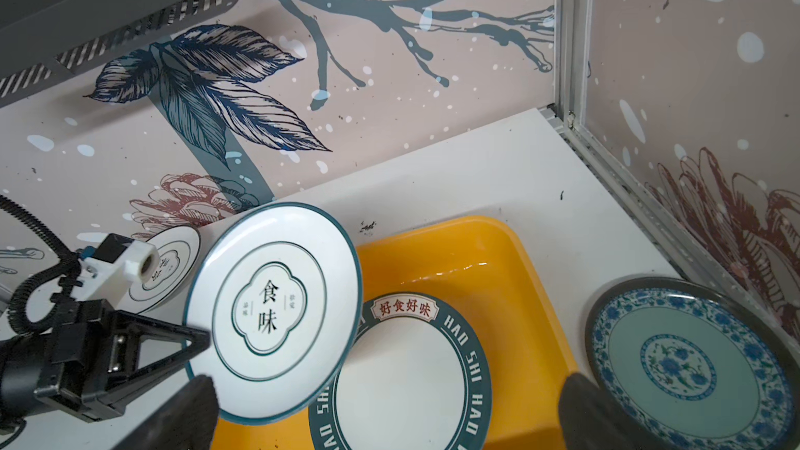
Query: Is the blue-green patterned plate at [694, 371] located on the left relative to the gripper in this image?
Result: No.
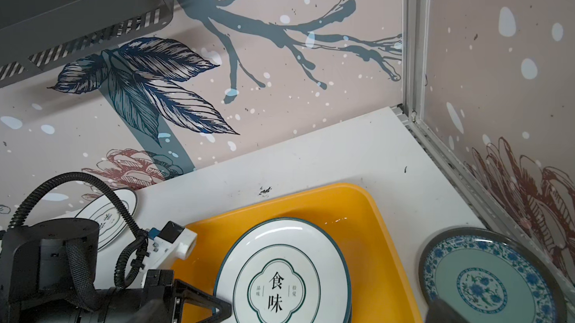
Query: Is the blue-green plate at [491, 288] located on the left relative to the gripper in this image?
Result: No.
